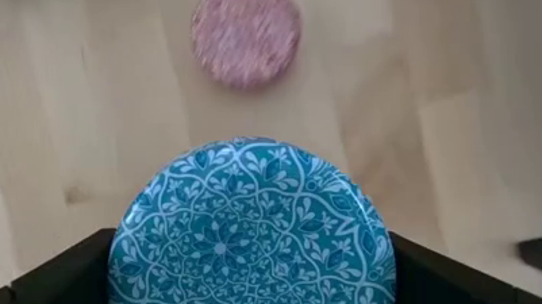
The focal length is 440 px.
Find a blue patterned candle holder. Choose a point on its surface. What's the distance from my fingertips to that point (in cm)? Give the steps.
Where the fingertips would meet: pixel (251, 251), depth ~ 10.9 cm
Blue patterned candle holder: pixel (252, 257), depth ~ 8.7 cm
Forward = object depth - fingertip depth = 8.7 - 10.9 = -2.2 cm
Right of the fingertips ~ -0.2 cm
Down from the fingertips ~ -0.3 cm
Straight-line distance = sqrt(forward**2 + right**2 + down**2) = sqrt((-2.2)**2 + (-0.2)**2 + (-0.3)**2) = 2.2 cm
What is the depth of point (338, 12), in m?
0.272
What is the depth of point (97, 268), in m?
0.088
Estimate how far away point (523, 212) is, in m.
0.266
